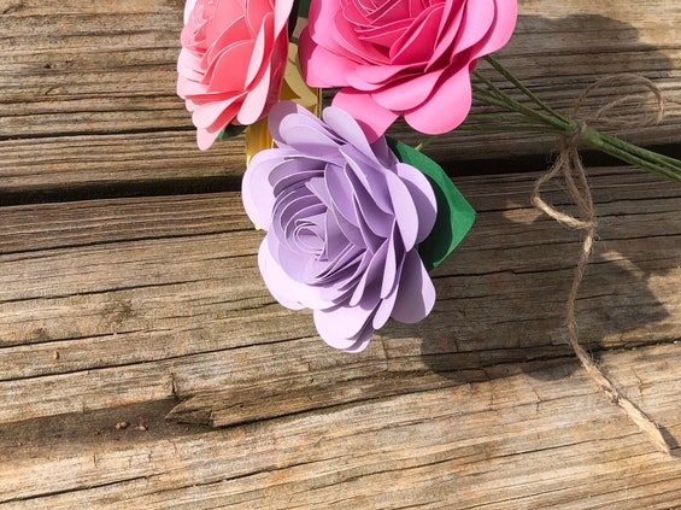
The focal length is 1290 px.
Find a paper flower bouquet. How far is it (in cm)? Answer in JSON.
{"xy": [388, 56], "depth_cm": 46.5}
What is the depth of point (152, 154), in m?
0.571
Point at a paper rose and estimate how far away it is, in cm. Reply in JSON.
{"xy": [407, 12], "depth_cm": 46.3}
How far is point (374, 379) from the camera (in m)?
0.543
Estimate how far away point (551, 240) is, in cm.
58.6
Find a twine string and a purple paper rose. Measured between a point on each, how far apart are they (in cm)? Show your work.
Twine string: at (589, 218), depth ≈ 53.2 cm
Purple paper rose: at (339, 224), depth ≈ 46.3 cm
Offset across the image ≈ 9.6 cm
Depth offset = 53.2 − 46.3 = 6.9 cm
Straight-line distance = √(offset across the image² + depth offset²) = √(9.6² + 6.9²) = 11.8 cm
